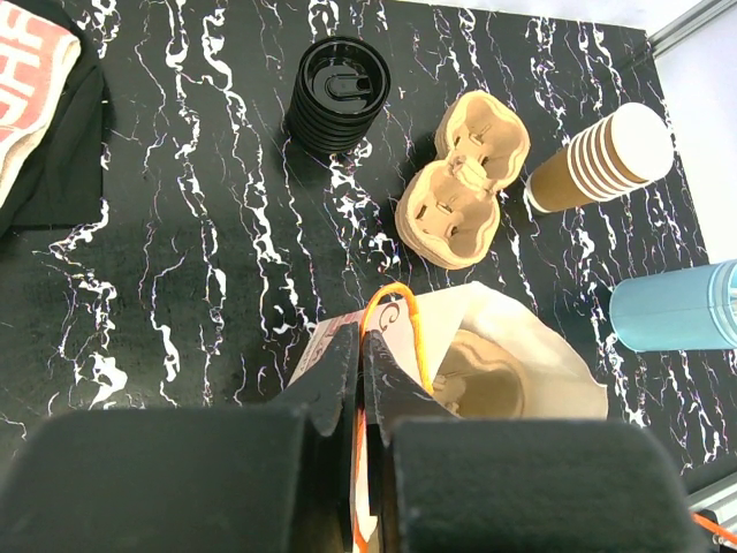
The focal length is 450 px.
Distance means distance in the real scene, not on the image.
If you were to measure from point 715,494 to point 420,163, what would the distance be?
0.642m

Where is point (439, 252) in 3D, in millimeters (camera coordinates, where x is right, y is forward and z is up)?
(72, 468, 29)

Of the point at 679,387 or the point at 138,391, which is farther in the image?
the point at 679,387

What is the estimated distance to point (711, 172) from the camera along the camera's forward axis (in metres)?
0.756

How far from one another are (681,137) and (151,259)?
33.14 inches

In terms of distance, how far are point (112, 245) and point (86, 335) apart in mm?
85

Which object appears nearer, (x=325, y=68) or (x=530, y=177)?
(x=325, y=68)

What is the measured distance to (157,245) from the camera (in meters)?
0.434

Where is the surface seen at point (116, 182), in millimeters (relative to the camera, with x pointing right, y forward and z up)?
(-245, 430, 95)

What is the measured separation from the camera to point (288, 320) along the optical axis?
468 mm

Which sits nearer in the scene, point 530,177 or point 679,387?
point 530,177

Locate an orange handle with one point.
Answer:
(418, 336)

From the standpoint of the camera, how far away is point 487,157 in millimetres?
563

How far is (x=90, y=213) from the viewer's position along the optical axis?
413mm

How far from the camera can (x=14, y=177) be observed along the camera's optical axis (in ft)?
1.210

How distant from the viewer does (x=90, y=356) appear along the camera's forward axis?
0.399 meters

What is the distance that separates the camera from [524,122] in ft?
2.076

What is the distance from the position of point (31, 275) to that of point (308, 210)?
0.263m
